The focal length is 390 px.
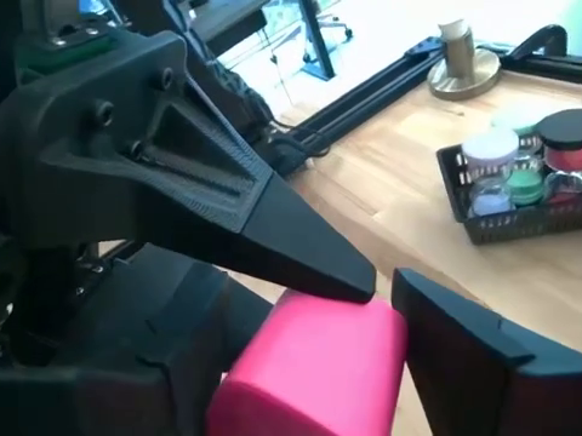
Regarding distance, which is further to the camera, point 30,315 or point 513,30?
point 513,30

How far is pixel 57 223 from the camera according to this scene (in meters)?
0.076

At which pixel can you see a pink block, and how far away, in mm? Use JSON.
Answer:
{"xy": [314, 361], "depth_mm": 73}

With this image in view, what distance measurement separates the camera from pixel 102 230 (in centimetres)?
7.9

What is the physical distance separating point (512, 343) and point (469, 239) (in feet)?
1.201

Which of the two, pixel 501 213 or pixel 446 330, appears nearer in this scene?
pixel 446 330

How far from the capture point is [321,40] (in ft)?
8.666

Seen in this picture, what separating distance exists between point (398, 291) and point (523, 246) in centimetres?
33.7

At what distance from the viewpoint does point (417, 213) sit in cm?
45.1

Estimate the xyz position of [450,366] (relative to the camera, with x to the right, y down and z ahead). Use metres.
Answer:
(0.031, 0.029, 0.077)

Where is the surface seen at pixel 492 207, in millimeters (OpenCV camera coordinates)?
(184, -10, 362)

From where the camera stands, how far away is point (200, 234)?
0.272 feet

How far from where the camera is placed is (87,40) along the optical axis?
7.7 centimetres

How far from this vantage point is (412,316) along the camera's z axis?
0.092m

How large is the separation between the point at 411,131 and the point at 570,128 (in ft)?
0.841

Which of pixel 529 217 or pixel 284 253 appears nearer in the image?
pixel 284 253

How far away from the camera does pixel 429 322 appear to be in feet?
0.277

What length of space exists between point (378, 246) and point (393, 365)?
36.6 centimetres
